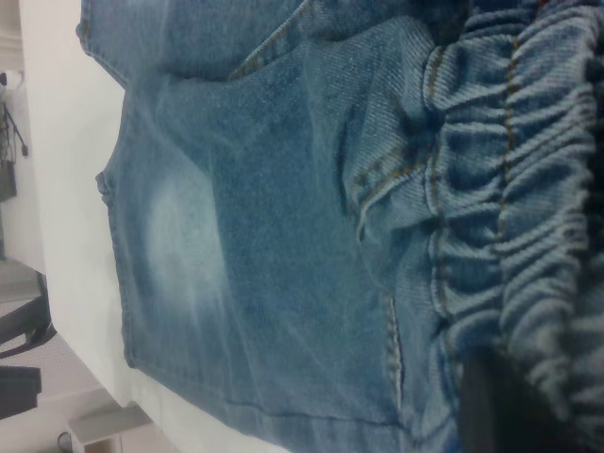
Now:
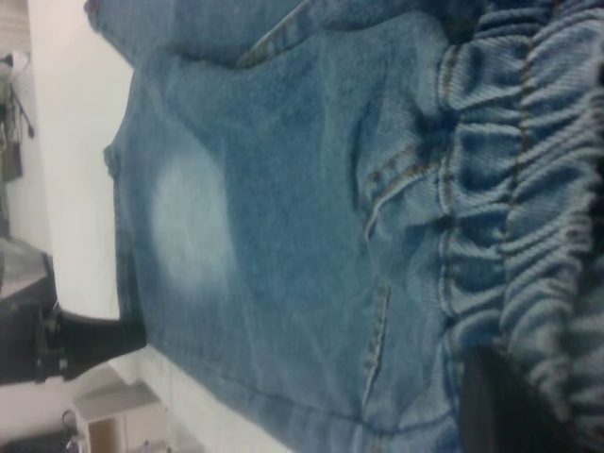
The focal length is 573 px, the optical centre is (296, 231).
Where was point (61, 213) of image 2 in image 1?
[55, 231]
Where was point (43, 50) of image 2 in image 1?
[37, 69]
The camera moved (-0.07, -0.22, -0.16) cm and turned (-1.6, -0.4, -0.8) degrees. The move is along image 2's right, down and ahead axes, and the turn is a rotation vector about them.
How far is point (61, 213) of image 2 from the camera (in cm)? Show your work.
Same point in image 1: (55, 231)
Lens distortion: small
Without the rotation = (55, 231) rotated by (1.6, 0.4, 0.8) degrees = (60, 212)
Shift in x = 60 − 61 = -1 px, too small to triangulate
Depth by eye ≈ 78.2 cm
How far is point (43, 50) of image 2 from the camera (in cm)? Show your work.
Same point in image 1: (37, 69)
Lens distortion: small
Without the rotation = (37, 69) rotated by (1.6, 0.4, 0.8) degrees = (42, 49)
Shift in x = 42 − 43 = -1 px, too small to triangulate
Depth by eye ≈ 74.8 cm
